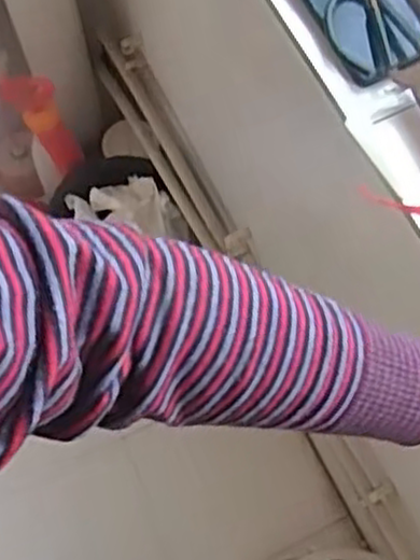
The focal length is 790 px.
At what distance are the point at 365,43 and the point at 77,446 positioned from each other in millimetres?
1040

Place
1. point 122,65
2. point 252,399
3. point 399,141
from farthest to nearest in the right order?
1. point 122,65
2. point 399,141
3. point 252,399

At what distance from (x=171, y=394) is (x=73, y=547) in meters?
1.208

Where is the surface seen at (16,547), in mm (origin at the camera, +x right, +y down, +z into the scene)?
(-348, 483, 1458)

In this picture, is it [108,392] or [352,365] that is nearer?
[108,392]

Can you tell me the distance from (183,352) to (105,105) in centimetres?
160.9

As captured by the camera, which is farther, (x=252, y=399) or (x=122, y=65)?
(x=122, y=65)

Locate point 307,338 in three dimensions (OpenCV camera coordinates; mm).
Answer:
(47, 28, 378)

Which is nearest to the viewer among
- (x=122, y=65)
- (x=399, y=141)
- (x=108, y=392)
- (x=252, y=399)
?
(x=108, y=392)

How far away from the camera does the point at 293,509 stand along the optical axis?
143.8 cm

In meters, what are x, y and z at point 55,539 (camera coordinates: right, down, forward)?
(-0.281, 0.472, 1.469)

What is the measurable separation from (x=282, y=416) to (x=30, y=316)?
15.3 centimetres

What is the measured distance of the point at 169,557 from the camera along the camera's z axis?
4.748 feet

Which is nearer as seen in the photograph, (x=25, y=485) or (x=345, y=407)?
(x=345, y=407)

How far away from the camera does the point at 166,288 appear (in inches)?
13.31

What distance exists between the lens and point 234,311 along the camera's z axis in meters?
0.356

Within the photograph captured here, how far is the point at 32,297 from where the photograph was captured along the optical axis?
0.290 metres

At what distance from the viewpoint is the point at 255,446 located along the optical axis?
1.475 m

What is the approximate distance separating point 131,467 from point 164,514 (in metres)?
0.103

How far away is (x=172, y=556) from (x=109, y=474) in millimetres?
188

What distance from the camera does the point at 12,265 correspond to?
0.957ft

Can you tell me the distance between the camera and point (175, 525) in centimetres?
146.4

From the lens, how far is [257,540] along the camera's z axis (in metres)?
1.433
